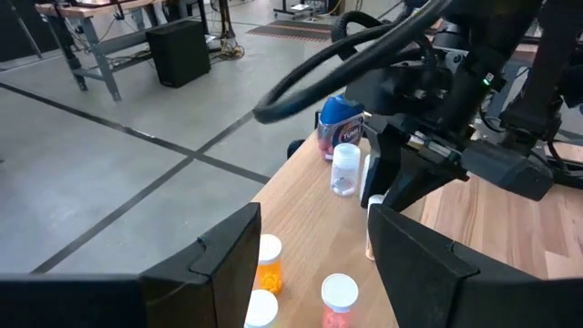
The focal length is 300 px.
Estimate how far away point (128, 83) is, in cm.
343.6
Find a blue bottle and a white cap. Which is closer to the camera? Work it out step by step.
Blue bottle: at (341, 117), depth ≈ 39.5 cm
White cap: at (339, 285), depth ≈ 21.3 cm
Compare the depths: 21.3 < 39.5
Answer: white cap
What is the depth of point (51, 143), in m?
2.435
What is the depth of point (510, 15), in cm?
21.5
